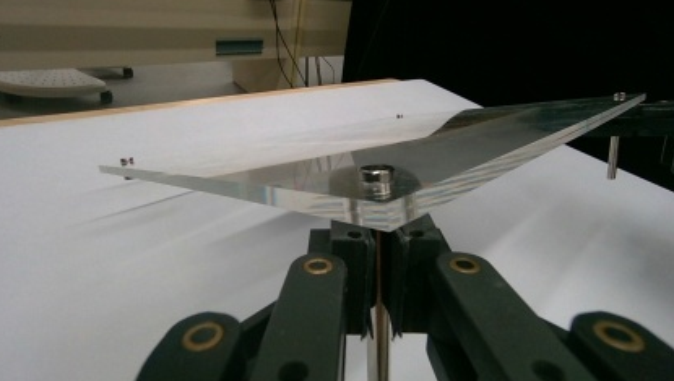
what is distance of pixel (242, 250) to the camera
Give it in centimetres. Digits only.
25

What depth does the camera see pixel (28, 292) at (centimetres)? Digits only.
20

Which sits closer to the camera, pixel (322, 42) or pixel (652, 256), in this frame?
pixel (652, 256)

